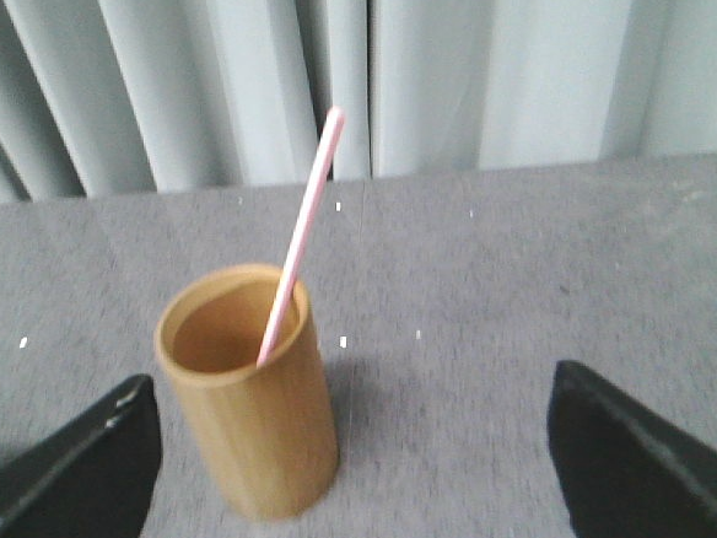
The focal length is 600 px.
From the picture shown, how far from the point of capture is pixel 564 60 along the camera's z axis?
58.3 centimetres

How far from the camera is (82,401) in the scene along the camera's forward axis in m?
0.452

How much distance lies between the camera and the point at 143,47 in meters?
0.568

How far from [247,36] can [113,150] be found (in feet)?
0.702

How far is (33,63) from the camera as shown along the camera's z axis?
1.909ft

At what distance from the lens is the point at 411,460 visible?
1.272 ft

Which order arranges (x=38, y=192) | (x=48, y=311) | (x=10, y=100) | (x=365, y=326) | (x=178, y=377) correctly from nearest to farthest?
(x=178, y=377), (x=365, y=326), (x=48, y=311), (x=10, y=100), (x=38, y=192)

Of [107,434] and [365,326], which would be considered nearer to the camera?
[107,434]

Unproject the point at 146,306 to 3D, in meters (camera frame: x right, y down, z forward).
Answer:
(-0.185, 0.032, 0.527)

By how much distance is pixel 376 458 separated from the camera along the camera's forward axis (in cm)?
39.0

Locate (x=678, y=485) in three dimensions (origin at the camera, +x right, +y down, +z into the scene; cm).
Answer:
(3.9, 2.7, 7.6)

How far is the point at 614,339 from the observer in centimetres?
44.7

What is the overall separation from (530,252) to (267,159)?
30.2 cm

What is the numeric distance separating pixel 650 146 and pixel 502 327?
0.325 m

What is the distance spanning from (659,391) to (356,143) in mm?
370

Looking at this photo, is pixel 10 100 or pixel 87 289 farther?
pixel 10 100

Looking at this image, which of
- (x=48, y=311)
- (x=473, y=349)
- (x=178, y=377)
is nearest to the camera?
(x=178, y=377)

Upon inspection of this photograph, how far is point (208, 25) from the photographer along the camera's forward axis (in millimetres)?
585

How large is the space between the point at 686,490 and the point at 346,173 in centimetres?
60.1

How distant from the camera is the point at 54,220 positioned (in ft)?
2.123

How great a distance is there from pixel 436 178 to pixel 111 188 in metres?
0.369

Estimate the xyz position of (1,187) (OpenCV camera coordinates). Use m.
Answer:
(-0.401, -0.092, 0.677)

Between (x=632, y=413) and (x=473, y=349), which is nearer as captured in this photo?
(x=632, y=413)
